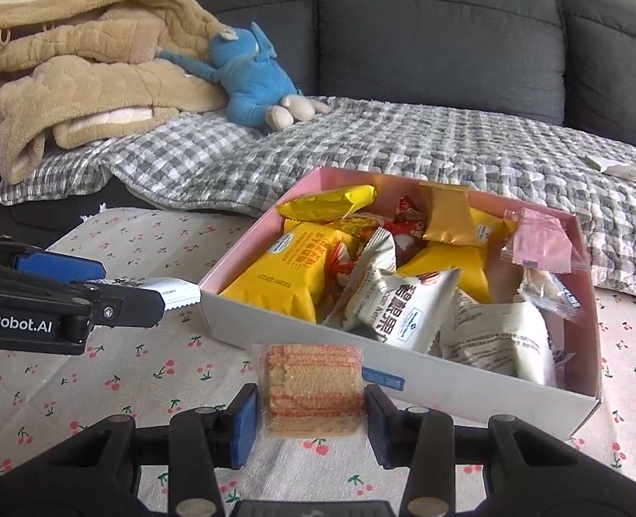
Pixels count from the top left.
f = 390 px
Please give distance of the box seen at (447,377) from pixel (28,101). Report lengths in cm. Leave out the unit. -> 81.5
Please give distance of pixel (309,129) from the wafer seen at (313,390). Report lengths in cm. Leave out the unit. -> 51.9
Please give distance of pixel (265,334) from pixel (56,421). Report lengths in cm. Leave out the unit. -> 16.2
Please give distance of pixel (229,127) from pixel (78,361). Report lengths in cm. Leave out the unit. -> 51.2
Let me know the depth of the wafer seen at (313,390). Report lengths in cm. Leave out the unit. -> 13.2
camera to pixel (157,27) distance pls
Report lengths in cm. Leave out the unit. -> 74.0
